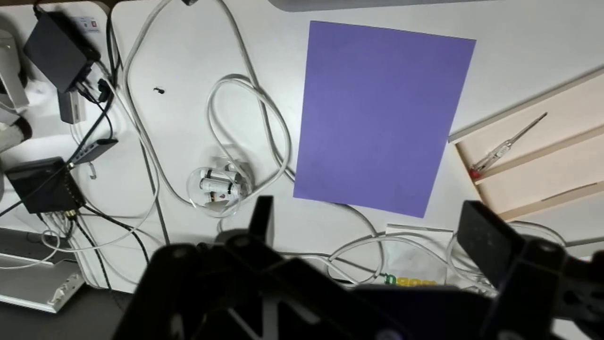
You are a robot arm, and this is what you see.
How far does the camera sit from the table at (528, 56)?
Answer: It's 51.4 centimeters away.
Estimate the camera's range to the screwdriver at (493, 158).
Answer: 58.2 centimeters or so.
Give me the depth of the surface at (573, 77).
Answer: Depth: 51.0 centimeters.
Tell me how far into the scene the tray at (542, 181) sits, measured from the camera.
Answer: The camera is 58.1 centimeters from the tray at (542, 181).
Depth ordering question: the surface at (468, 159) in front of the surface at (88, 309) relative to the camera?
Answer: Yes
